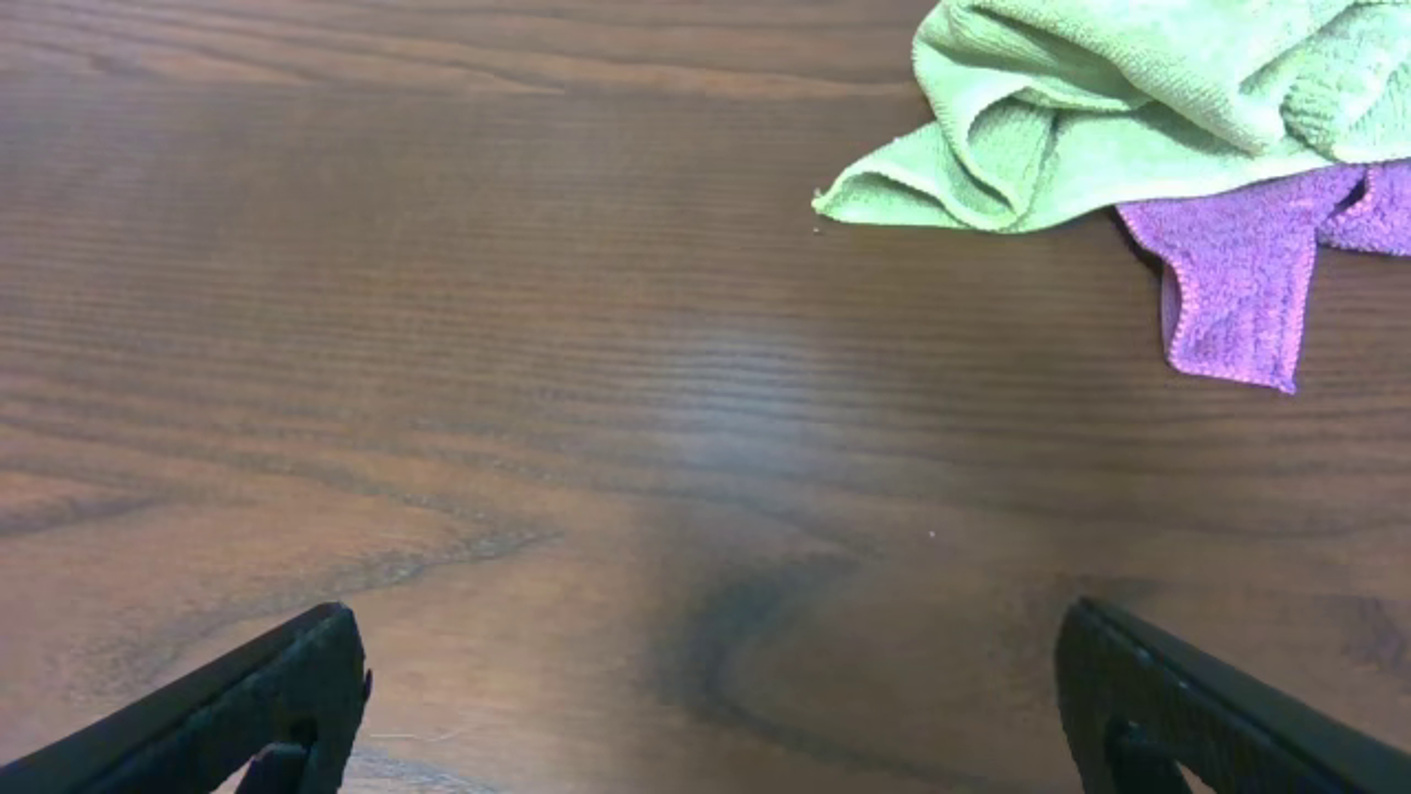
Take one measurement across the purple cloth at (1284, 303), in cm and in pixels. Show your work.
Actual size ≈ 5.9 cm
Opposite edges: (1263, 183), (1296, 368)
Size in pixels = sqrt((1296 - 1263)^2 + (368 - 183)^2) = 188 px
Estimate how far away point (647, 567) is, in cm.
19.0
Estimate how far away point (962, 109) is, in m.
0.227
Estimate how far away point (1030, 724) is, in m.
0.169
